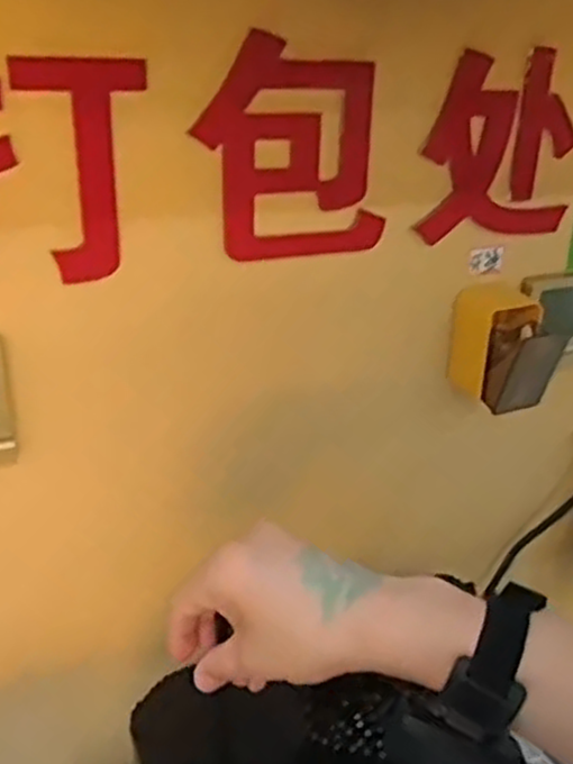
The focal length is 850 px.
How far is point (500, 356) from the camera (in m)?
0.658
